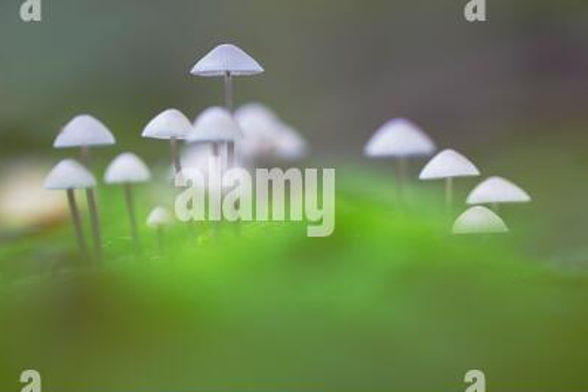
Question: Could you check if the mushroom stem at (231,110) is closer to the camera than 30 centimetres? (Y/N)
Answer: Y

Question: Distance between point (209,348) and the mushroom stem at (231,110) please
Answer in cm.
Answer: Approximately 4.3 centimetres

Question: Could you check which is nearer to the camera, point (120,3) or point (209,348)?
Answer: Point (209,348)

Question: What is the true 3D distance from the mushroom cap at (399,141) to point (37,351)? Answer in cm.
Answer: Approximately 7.7 centimetres

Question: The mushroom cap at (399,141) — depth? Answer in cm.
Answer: Approximately 22.5 centimetres

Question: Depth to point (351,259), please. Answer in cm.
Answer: Approximately 20.8 centimetres

